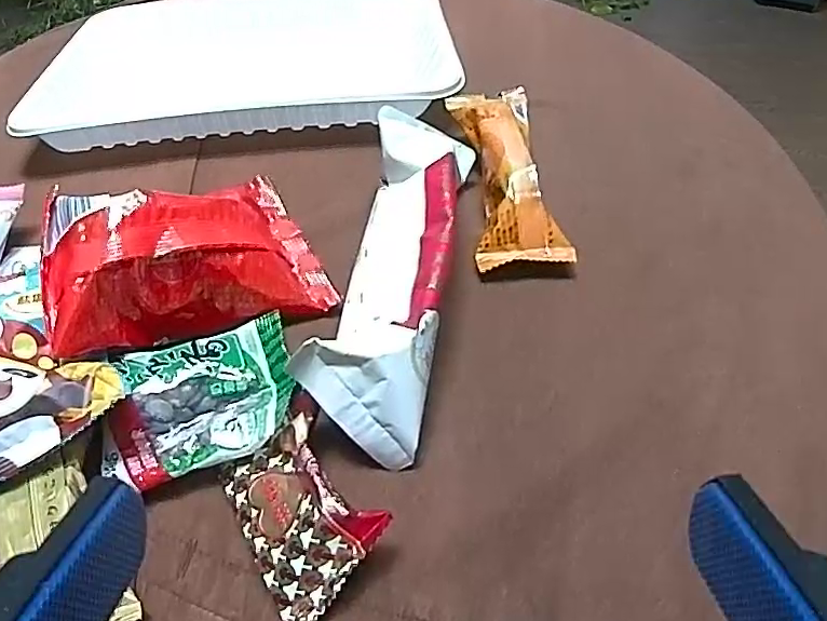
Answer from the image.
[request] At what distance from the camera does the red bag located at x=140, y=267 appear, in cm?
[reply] Maybe 21.3cm.
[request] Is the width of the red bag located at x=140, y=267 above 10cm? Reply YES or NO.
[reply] NO
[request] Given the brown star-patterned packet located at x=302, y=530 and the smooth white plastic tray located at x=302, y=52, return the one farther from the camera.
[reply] The smooth white plastic tray, it's more distant.
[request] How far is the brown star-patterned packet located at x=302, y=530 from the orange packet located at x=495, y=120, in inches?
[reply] Just about 7.8in.
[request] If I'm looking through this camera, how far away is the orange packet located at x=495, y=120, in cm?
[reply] I'd estimate 29.2cm.
